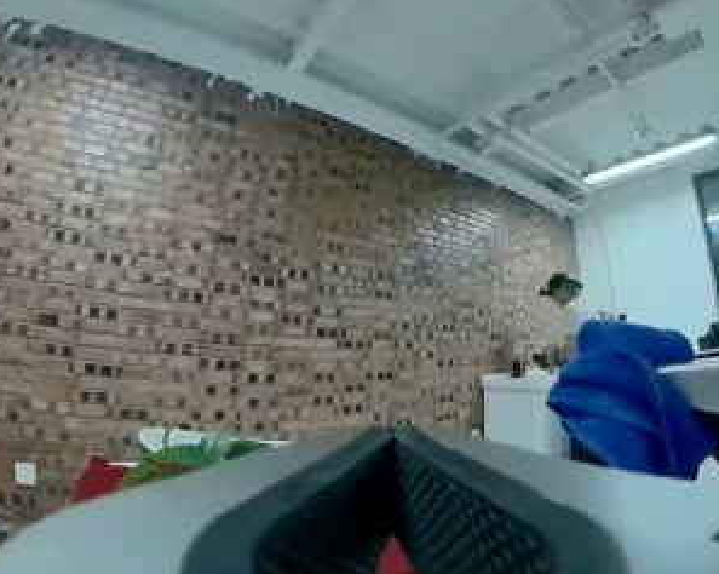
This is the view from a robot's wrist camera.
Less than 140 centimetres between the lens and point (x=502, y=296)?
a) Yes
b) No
b)
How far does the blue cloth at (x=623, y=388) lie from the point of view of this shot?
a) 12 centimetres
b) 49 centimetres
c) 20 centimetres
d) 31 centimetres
c)
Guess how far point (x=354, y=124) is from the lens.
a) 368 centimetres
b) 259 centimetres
b)
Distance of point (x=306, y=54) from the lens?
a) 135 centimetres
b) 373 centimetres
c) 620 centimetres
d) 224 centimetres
d)
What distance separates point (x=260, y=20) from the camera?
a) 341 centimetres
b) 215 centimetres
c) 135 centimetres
b)
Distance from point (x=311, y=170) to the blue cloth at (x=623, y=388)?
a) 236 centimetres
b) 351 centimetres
a)
